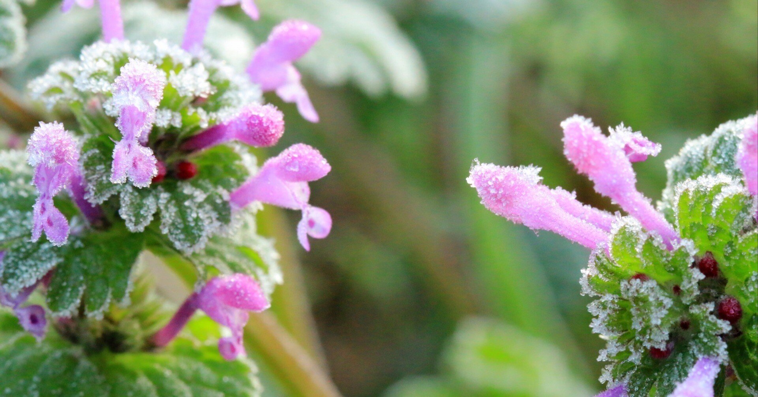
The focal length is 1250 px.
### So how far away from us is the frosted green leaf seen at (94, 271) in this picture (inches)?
5 inches from the camera.

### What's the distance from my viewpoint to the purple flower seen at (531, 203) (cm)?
That's 11 centimetres.

